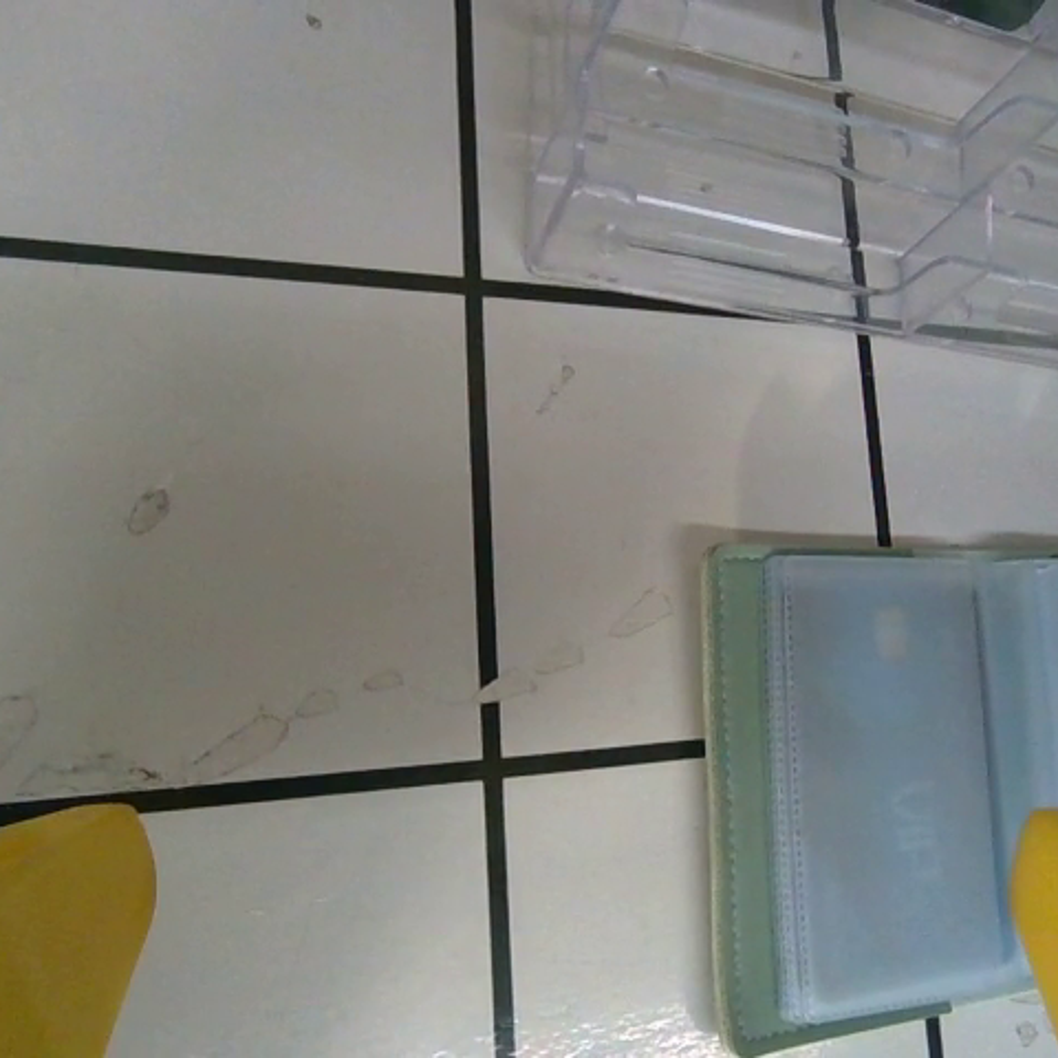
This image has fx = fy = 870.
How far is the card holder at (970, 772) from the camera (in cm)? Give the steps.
True span ≈ 10.2 cm
Edges: (967, 550), (983, 1000)
Apparent span = √((983 - 967)² + (1000 - 550)²) = 450 px
Depth = focal length × true span / apparent span = 870 × 10.2 / 450 = 19.7 cm
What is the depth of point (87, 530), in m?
0.154
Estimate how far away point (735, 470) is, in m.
0.200
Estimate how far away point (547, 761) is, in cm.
17.6
